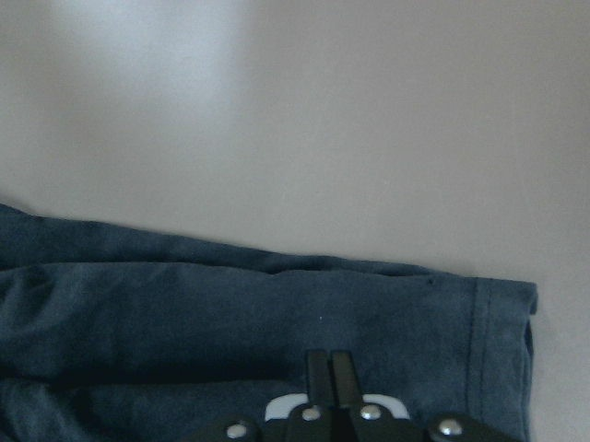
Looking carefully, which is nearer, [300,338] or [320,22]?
[300,338]

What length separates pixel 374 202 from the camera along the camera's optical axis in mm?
218

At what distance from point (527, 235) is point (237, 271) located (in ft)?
0.463

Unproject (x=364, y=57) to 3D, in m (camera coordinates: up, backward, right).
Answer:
(0.092, -0.243, 0.039)

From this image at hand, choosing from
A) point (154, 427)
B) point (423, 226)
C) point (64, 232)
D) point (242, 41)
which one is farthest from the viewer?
point (242, 41)

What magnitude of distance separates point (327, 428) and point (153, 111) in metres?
0.211

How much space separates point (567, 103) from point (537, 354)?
131mm

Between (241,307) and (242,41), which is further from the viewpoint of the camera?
(242,41)

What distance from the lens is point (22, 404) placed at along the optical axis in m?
0.199

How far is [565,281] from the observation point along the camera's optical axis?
0.637 feet

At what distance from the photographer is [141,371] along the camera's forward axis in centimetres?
20.4

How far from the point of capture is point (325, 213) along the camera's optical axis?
0.719 feet

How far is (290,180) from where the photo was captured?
0.227m

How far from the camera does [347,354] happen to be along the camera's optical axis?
0.139 metres

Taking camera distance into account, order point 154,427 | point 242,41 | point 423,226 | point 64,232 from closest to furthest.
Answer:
point 154,427 < point 423,226 < point 64,232 < point 242,41

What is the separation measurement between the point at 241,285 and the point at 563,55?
0.214m

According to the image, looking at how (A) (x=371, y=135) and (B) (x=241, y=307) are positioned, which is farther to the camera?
(A) (x=371, y=135)

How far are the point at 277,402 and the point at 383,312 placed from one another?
82mm

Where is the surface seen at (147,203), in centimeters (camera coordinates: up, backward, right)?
(0.9, -23.5, -8.2)

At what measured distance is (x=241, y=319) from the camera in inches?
7.82

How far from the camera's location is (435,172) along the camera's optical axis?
21.9 centimetres

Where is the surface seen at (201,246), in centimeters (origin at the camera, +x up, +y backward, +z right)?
(-1.4, -22.3, -4.9)
